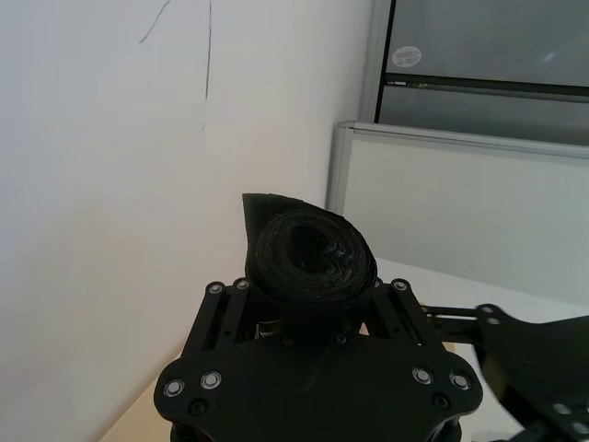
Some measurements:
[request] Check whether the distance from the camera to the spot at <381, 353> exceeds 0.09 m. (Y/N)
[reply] Y.
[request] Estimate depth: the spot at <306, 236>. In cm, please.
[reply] Looks like 14.5 cm.
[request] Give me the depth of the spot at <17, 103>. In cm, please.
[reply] Depth: 17.0 cm.
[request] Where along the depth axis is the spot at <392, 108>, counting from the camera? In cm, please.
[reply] That's 86.5 cm.
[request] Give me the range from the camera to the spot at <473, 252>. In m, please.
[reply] Maybe 0.760 m.
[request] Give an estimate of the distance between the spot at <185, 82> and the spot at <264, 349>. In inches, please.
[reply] They're about 9.1 in apart.
